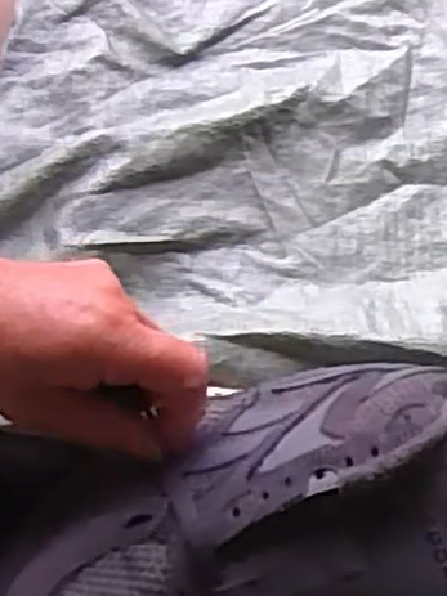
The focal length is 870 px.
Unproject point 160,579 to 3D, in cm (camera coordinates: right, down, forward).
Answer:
(-2.4, 10.3, 34.7)

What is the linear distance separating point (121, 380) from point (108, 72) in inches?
25.90

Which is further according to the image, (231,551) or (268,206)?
(268,206)

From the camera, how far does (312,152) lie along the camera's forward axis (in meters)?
0.928

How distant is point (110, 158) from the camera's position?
0.882 m

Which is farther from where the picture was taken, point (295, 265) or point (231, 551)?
point (295, 265)

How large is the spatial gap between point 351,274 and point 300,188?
107 millimetres

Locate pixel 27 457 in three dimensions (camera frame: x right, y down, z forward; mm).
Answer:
(-90, 72, 415)

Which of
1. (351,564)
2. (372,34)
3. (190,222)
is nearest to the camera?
(351,564)

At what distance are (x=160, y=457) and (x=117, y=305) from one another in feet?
0.234

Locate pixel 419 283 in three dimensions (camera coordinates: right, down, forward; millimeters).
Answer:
(194, -16, 880)

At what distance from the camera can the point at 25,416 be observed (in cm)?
37.9

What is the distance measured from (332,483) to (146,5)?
79.6 cm

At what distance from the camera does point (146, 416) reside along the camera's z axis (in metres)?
0.377

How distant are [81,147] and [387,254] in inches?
13.14

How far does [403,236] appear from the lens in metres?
0.908

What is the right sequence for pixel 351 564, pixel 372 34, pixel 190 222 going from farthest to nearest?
1. pixel 372 34
2. pixel 190 222
3. pixel 351 564

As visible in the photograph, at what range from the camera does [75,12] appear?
985 millimetres

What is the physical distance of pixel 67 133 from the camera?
916 mm

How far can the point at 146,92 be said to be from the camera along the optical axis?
952 mm

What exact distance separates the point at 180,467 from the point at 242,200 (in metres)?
0.559

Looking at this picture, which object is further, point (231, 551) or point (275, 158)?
point (275, 158)

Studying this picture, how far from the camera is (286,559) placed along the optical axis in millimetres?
342
